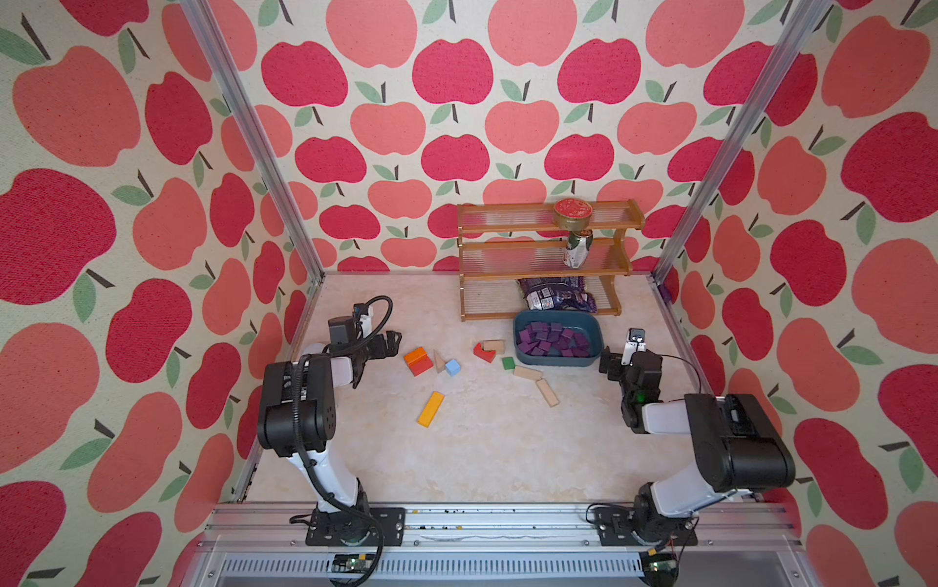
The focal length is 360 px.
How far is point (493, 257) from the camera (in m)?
1.221
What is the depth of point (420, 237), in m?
1.159
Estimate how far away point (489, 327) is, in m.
1.098
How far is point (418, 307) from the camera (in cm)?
114.5
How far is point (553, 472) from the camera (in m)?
0.834
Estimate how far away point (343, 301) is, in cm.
116.2
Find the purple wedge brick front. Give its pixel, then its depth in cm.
(524, 337), 104.0 cm
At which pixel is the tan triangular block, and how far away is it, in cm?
(440, 364), 98.5 cm
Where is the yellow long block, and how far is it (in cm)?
(429, 411), 91.6 cm
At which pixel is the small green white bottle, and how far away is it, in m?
(576, 254), 0.984 m
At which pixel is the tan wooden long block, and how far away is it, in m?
(547, 392), 0.948 m
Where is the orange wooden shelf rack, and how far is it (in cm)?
(514, 257), 121.8 cm
